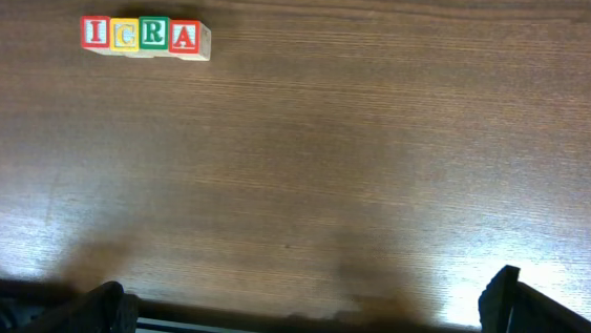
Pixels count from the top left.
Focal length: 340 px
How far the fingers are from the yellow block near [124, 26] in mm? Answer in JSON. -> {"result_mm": 336}
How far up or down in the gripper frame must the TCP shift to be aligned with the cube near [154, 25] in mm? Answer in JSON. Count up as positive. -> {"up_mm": 70}
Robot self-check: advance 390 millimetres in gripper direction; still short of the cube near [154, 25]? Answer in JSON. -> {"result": false}
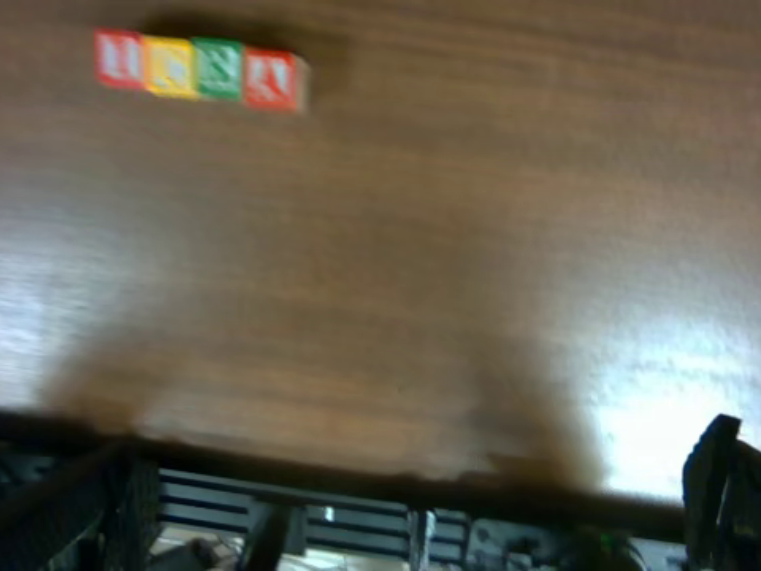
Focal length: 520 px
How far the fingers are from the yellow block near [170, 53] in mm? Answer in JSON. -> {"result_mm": 305}
